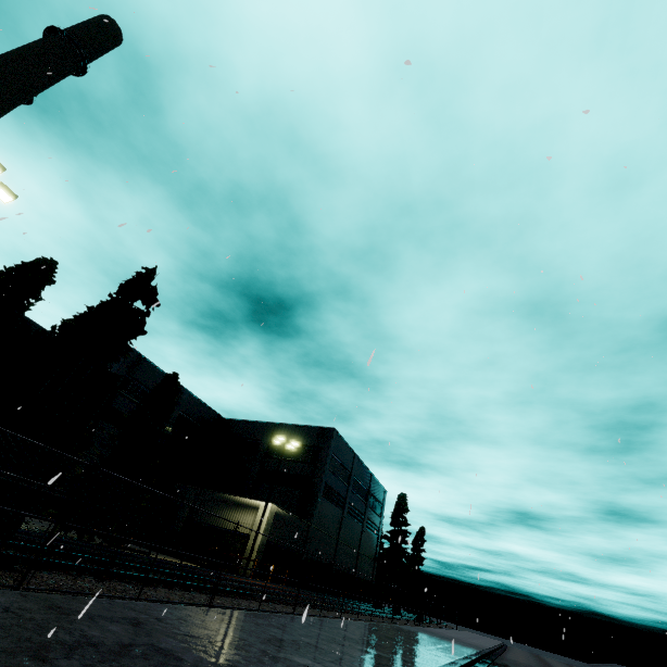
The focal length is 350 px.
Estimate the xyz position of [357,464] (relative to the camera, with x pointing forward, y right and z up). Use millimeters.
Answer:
(46078, 3289, -18087)

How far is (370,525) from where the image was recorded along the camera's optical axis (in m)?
49.8

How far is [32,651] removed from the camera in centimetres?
347

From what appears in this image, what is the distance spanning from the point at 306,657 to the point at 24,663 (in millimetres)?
5135

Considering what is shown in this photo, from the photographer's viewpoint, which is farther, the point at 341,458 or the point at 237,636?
the point at 341,458

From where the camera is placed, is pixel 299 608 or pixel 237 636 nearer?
pixel 237 636

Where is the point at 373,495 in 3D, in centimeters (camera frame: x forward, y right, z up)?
(5116, 591, -2478)

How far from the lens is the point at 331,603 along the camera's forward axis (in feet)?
74.4

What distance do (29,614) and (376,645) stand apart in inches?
397

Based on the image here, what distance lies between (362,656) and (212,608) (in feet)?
12.8

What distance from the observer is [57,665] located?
10.9ft

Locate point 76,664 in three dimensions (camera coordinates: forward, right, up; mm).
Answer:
(3464, -2579, -3371)

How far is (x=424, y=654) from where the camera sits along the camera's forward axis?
1176cm

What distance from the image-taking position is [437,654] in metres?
12.8

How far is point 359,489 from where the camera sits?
4637 centimetres

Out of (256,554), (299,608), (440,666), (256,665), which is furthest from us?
(256,554)

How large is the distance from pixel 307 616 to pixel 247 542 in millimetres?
15004

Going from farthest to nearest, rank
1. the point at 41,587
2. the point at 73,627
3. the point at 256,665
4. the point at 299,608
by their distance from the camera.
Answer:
1. the point at 299,608
2. the point at 41,587
3. the point at 256,665
4. the point at 73,627

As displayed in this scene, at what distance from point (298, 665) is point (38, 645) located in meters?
4.04

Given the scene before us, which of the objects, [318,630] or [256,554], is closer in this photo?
[318,630]

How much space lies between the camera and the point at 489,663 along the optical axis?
17462mm

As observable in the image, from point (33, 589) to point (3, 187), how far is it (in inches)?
533

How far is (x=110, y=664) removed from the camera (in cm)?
369
